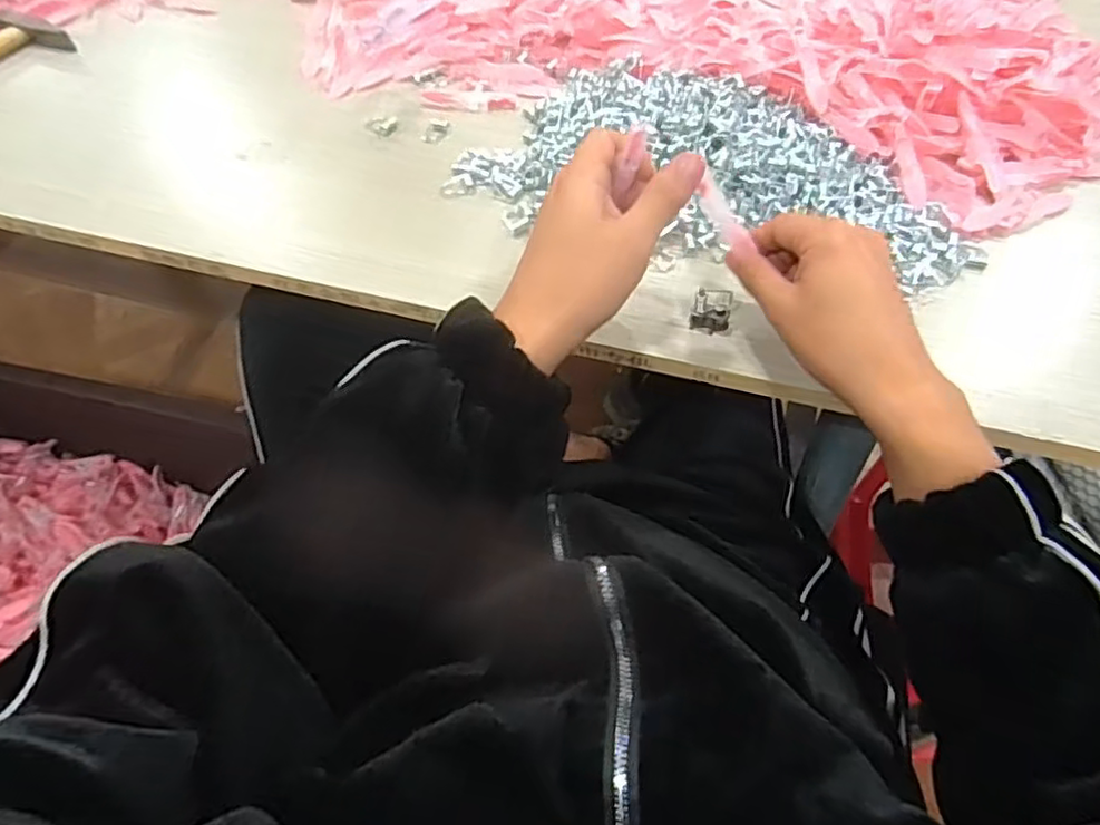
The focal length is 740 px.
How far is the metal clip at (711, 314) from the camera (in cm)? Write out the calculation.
Edges: (711, 290), (711, 335)
Real size ≈ 2.7 cm
Size in the image = 335 - 290 = 45 px
Distance from the camera = focal length · real size / size in the image = 740 · 2.7 / 45 = 44.4 cm
